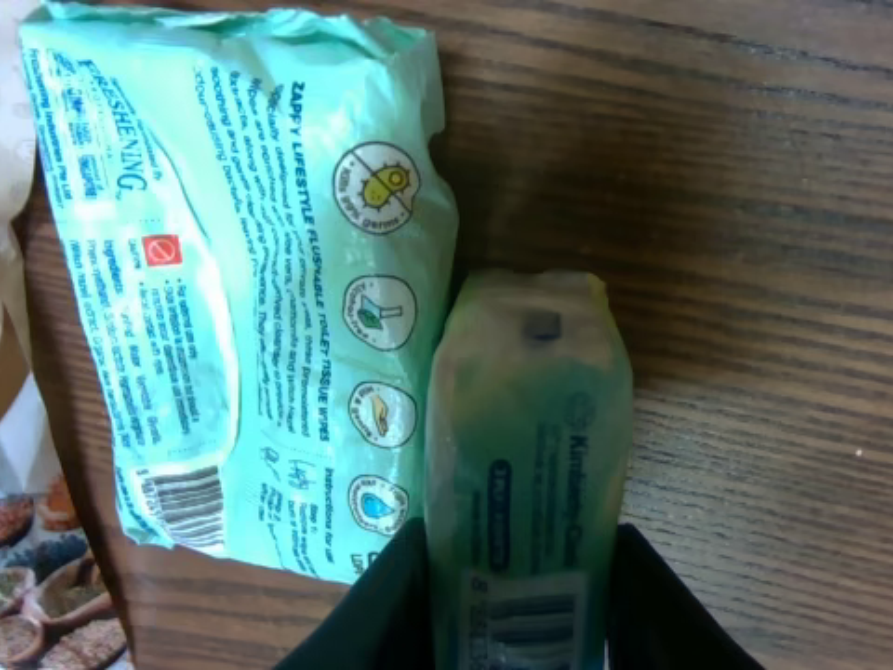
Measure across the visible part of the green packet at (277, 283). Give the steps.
Real size ≈ 6.3 cm
Edges: (78, 308), (449, 262)
Size in pixels = sqrt((449 - 78)^2 + (308 - 262)^2) = 374 px
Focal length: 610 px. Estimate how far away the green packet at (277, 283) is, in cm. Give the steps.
Distance = focal length * real size / size in pixels = 610 * 6.3 / 374 = 10.3 cm
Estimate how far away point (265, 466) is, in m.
0.116
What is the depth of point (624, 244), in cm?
11.4
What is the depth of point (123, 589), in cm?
16.8
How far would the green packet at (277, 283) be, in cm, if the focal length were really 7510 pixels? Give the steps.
Distance = focal length * real size / size in pixels = 7510 * 6.3 / 374 = 126.5 cm
